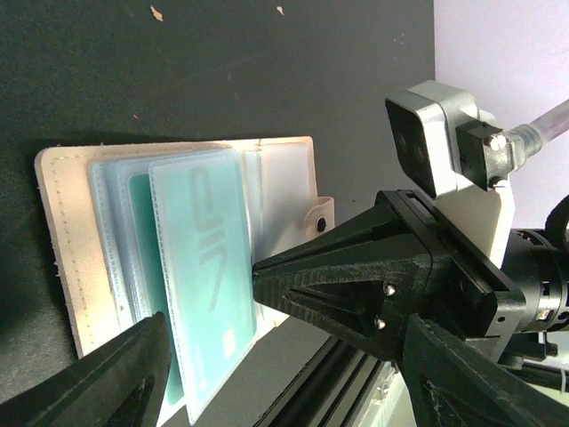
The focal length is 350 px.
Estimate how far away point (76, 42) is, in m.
0.11
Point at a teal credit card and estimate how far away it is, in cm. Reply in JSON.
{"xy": [200, 213], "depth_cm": 13.5}
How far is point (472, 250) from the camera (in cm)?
15.1
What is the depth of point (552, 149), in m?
0.60
